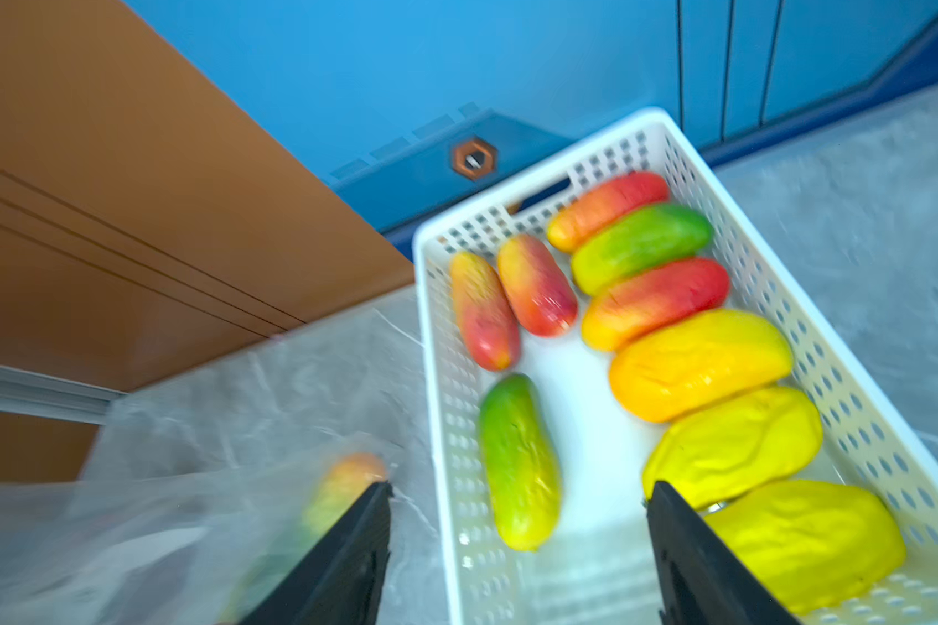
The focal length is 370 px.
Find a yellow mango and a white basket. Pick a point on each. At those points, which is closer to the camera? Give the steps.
Yellow mango: pixel (743, 443), depth ≈ 23.1 cm
White basket: pixel (588, 579), depth ≈ 26.8 cm
Comparison: 23.1 < 26.8
Closer: yellow mango
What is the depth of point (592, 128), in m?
0.348
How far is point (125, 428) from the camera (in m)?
0.559
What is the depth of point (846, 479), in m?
0.231
